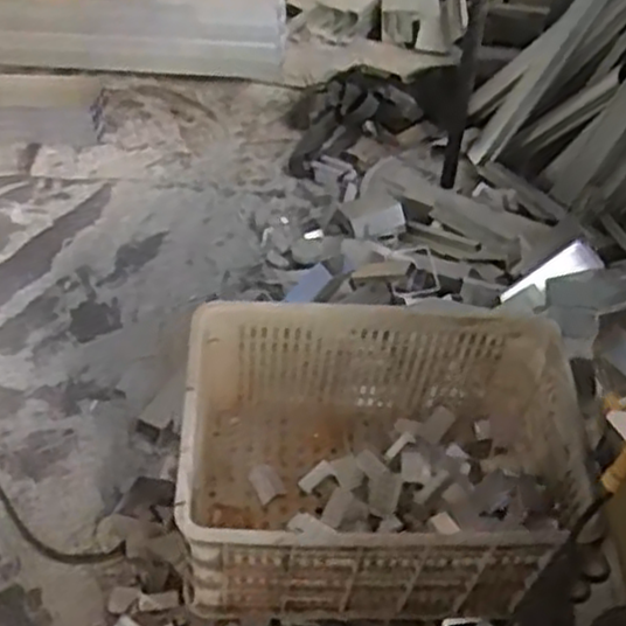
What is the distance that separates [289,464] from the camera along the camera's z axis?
1294 mm

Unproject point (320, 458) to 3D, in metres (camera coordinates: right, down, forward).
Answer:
(0.011, 0.216, 1.300)

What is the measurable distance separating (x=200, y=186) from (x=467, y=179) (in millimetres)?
638

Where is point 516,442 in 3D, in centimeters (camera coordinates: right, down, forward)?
(29.9, 18.9, 128.2)

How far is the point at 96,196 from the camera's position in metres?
2.047

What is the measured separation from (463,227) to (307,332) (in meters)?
0.751

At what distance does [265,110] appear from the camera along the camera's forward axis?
2.292m

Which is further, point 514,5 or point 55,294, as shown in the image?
point 514,5

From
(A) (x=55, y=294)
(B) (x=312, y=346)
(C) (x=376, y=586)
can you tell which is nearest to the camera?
(C) (x=376, y=586)

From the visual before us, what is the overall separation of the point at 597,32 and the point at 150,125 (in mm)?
1096

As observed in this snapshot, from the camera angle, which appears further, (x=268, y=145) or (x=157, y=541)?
(x=268, y=145)

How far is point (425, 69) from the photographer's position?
2397mm

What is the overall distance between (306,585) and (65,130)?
4.496 feet

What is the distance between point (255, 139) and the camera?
2.199 metres

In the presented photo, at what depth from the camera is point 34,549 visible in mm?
1479

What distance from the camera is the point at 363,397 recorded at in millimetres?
1321

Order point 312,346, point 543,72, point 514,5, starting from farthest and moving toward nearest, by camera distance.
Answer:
1. point 514,5
2. point 543,72
3. point 312,346

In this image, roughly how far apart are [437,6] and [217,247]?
0.915 meters

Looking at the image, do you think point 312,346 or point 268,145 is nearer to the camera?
point 312,346

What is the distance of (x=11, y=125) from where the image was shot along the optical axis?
2.061m

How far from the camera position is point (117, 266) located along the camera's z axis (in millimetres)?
1930

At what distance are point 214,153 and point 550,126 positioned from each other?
0.804 meters

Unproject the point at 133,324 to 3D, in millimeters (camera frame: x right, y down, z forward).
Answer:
(-372, 23, 1830)
